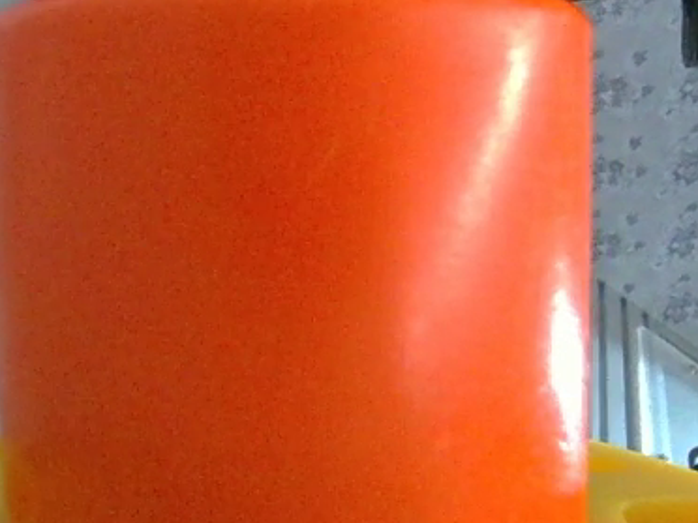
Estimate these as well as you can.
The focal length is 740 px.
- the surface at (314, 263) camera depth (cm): 5.1
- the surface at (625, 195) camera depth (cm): 74.7
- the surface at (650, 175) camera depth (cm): 72.6
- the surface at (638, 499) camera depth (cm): 7.3
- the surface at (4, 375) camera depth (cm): 6.0
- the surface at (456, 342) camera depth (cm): 5.5
